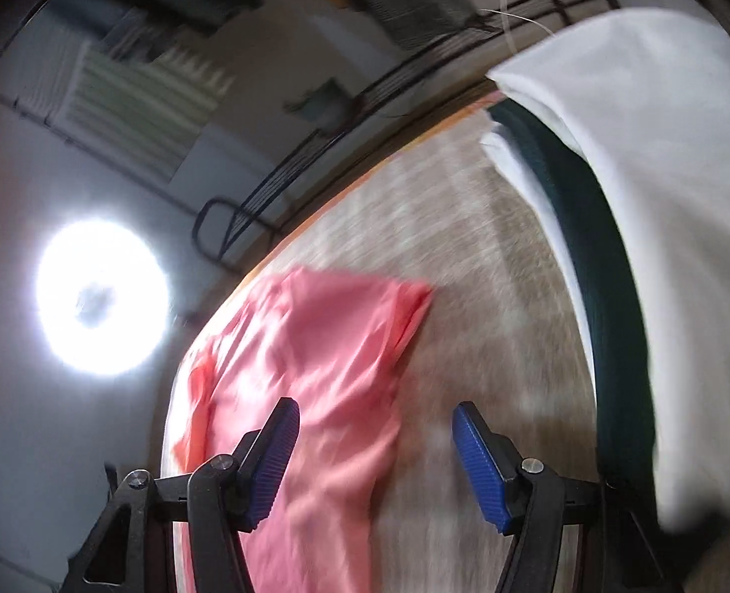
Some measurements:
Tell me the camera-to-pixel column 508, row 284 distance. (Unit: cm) 12.0 cm.
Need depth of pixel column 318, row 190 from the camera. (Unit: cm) 107.4 cm.
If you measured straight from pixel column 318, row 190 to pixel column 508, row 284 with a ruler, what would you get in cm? 105.4 cm.
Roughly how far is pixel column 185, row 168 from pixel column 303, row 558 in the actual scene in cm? 141.7 cm.
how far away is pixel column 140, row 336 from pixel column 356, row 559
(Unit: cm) 55.4 cm.
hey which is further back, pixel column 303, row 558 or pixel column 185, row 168 Pixel column 185, row 168.
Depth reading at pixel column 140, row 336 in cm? 45.8 cm.
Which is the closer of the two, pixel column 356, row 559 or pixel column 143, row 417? Pixel column 356, row 559.
